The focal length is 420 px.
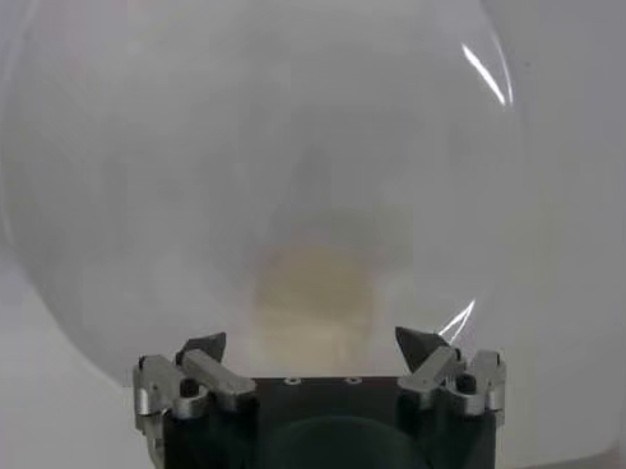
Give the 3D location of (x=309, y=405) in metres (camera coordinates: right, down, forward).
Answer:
(-0.001, 0.061, 0.148)

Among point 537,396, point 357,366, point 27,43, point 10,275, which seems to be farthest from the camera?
point 537,396

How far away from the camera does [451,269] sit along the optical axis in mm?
306

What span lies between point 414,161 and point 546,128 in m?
0.116

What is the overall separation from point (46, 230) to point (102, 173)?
0.041 meters

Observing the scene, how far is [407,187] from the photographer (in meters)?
0.287

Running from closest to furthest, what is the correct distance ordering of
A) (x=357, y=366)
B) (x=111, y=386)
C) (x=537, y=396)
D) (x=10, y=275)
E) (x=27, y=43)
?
(x=27, y=43) → (x=10, y=275) → (x=111, y=386) → (x=357, y=366) → (x=537, y=396)

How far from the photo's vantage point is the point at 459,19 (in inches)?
10.46

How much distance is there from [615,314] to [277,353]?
30.2cm

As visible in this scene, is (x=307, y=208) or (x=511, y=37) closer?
(x=307, y=208)

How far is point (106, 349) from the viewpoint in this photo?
230 mm

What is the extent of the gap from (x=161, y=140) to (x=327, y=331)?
0.521ft

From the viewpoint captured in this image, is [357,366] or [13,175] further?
[357,366]

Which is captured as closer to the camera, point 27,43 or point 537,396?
point 27,43

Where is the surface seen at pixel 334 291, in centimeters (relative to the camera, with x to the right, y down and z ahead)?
(1.4, 3.8, 28.0)

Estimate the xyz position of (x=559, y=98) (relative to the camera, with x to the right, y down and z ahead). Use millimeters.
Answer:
(183, -101, 322)

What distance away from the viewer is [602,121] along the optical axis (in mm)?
337

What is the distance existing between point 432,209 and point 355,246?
0.203ft

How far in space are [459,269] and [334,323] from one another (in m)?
0.101

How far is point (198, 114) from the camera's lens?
0.239 metres

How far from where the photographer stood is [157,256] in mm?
241

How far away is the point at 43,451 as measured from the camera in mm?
237

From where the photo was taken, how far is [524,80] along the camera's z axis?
0.310 meters
